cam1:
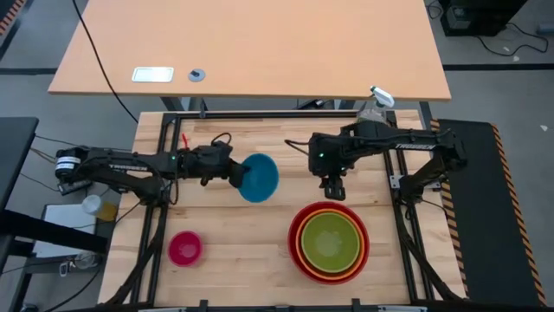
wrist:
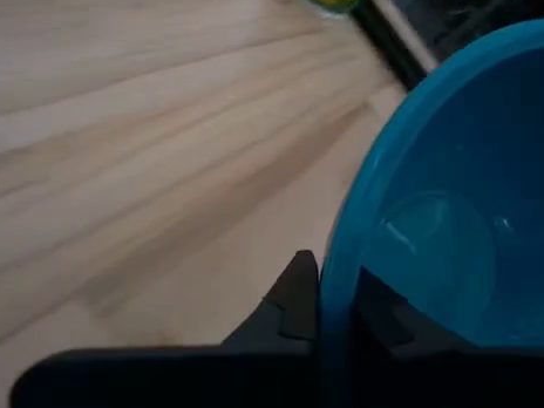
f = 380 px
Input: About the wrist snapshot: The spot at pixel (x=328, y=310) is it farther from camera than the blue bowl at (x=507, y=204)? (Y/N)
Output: N
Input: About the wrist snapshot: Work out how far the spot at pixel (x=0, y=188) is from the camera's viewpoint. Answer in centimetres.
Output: 23.6cm
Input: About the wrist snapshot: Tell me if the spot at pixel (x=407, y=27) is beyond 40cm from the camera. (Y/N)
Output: Y
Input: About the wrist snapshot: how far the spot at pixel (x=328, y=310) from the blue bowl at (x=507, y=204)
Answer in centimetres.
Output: 9.9cm
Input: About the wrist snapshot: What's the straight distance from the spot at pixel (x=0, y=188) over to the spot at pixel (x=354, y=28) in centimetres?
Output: 53.6cm
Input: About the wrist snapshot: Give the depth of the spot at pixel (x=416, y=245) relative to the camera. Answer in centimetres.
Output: 12.8cm
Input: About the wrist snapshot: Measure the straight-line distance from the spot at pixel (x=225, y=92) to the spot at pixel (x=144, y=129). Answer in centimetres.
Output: 10.0cm
